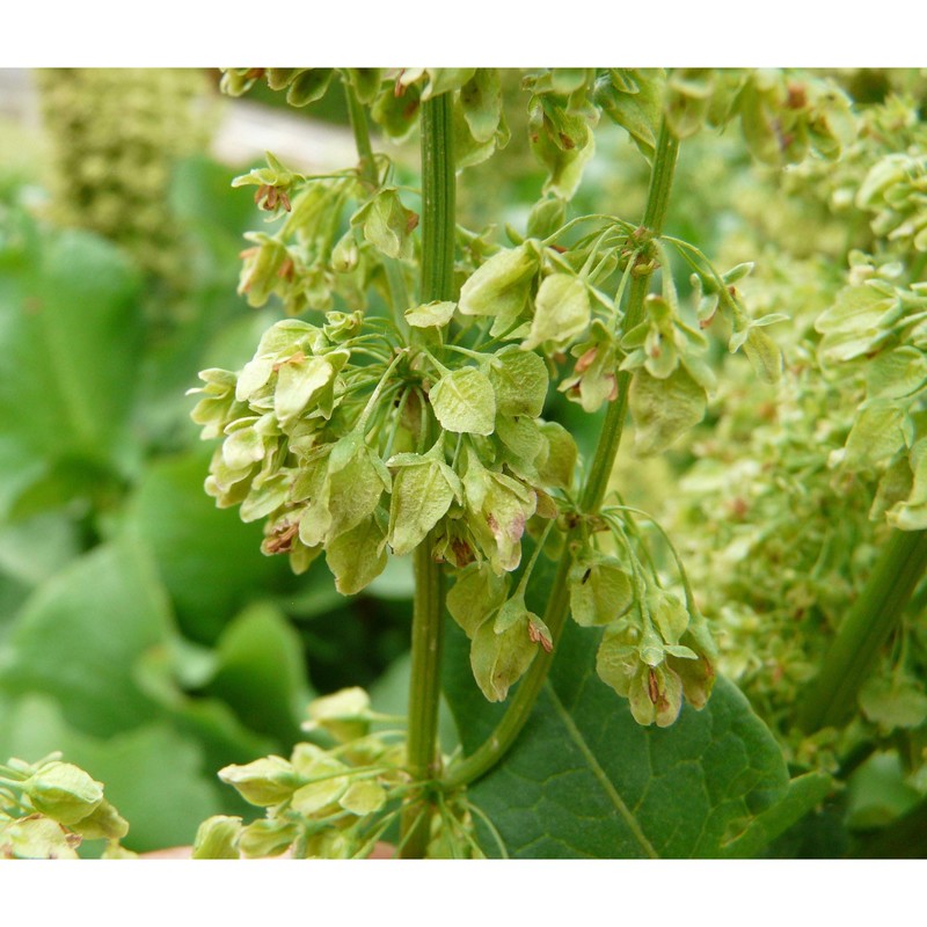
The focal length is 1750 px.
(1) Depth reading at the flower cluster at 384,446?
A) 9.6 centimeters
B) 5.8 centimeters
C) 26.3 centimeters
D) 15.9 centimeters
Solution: D
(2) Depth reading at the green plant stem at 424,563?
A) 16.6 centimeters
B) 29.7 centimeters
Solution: A
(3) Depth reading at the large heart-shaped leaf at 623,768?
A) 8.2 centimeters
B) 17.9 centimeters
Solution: B
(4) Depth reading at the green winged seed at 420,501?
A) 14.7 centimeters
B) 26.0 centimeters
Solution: A
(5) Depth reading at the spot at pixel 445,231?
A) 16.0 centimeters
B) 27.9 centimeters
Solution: A
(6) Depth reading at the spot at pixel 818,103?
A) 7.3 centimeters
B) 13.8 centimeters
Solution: B
